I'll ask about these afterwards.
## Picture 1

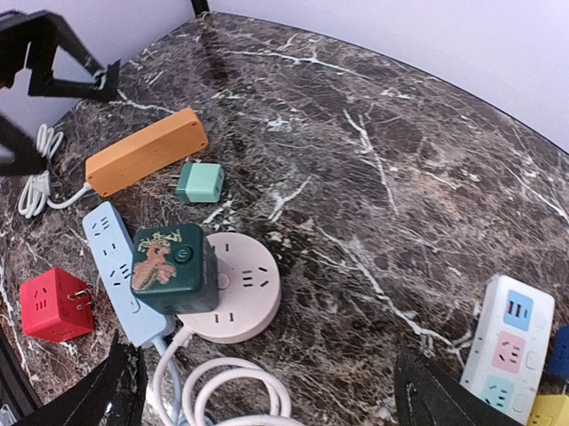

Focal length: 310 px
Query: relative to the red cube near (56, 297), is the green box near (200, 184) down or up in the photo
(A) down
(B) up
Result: (B)
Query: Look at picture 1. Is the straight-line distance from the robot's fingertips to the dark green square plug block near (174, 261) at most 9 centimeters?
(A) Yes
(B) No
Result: (B)
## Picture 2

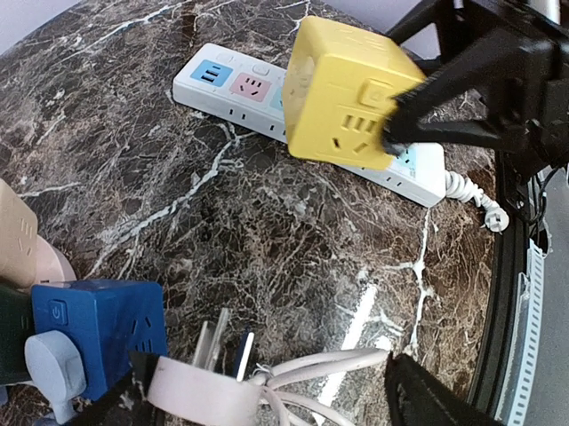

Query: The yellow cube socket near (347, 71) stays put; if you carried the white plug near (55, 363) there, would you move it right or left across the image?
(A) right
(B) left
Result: (A)
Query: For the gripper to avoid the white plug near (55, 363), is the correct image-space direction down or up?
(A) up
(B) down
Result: (A)
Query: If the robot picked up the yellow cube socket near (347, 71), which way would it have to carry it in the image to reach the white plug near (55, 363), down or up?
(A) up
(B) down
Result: (B)
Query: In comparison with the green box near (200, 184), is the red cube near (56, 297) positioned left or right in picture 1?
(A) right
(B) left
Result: (B)
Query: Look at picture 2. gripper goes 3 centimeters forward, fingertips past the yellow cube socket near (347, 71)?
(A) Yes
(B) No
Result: (B)
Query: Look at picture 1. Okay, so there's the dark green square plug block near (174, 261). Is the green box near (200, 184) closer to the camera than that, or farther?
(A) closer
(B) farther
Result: (B)
